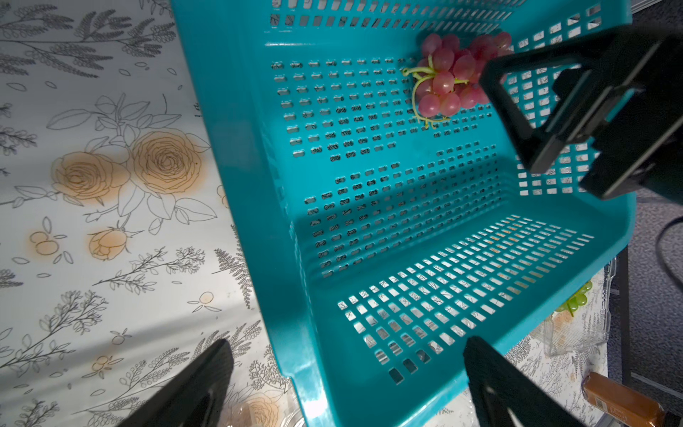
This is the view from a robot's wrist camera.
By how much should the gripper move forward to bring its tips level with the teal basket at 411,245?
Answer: 14.5 cm
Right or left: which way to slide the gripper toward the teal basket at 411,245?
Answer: Right
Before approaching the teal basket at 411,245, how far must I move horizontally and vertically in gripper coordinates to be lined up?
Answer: 6.9 cm to the right, then 5.3 cm down
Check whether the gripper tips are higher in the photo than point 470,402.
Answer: Yes
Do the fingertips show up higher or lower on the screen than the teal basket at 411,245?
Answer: Lower
